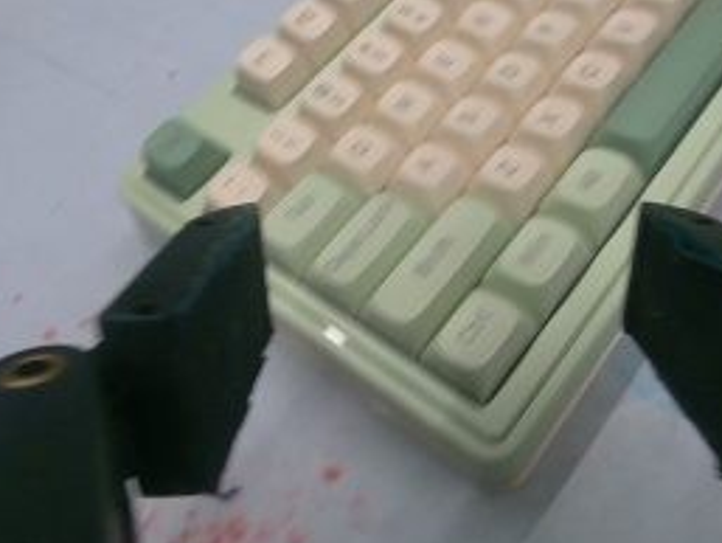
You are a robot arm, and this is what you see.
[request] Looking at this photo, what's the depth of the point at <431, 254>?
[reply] around 14.3 cm
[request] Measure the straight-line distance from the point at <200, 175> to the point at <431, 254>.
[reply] around 7.4 cm
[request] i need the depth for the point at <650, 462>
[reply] around 13.2 cm
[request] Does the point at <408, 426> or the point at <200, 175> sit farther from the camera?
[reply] the point at <200, 175>
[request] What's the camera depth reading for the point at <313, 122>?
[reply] around 17.4 cm
